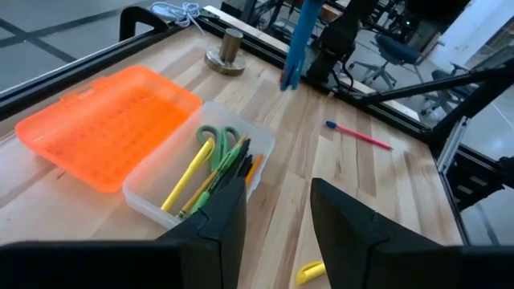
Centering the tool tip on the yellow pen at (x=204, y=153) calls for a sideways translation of 8.9 cm left.
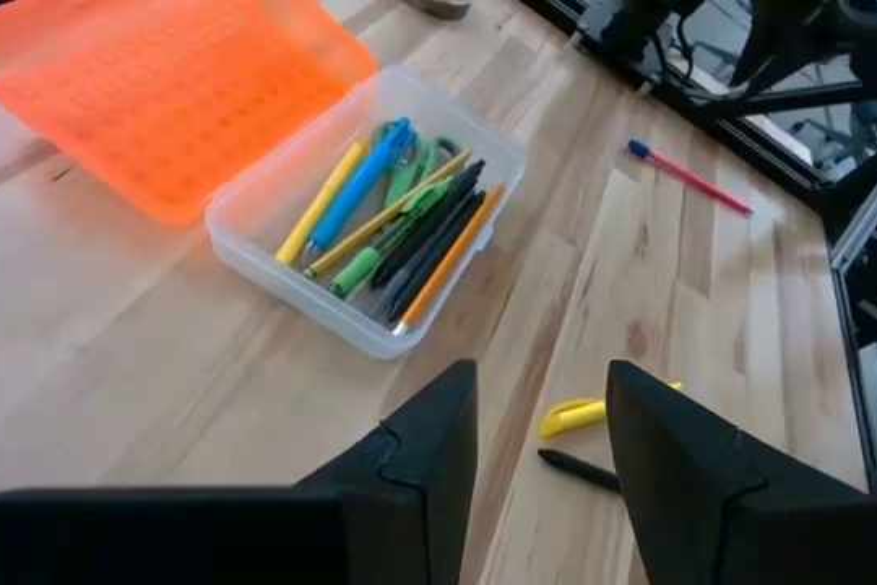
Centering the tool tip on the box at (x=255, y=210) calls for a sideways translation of 15.9 cm left.
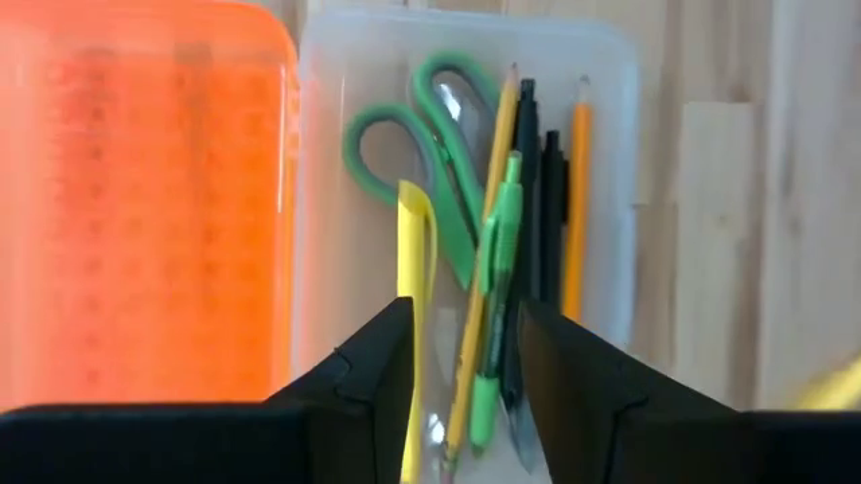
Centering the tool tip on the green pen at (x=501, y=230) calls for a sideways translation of 1.8 cm right.
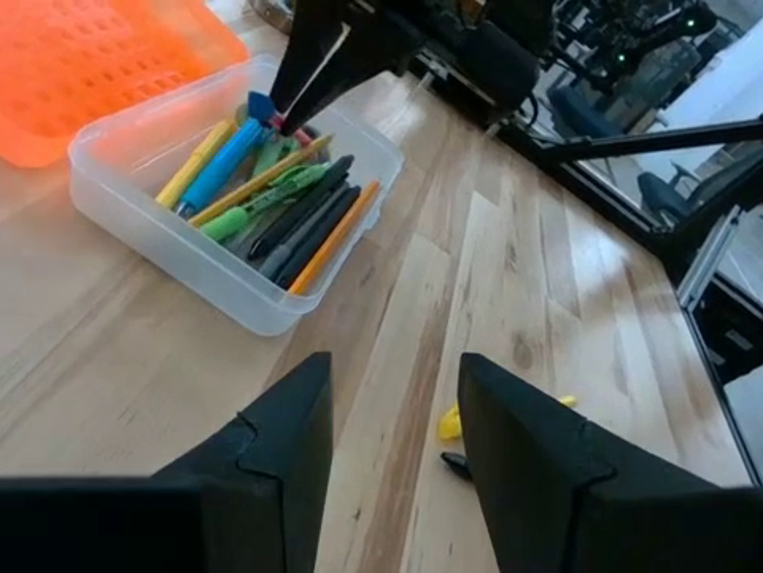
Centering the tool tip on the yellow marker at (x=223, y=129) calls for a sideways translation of 9.5 cm left.
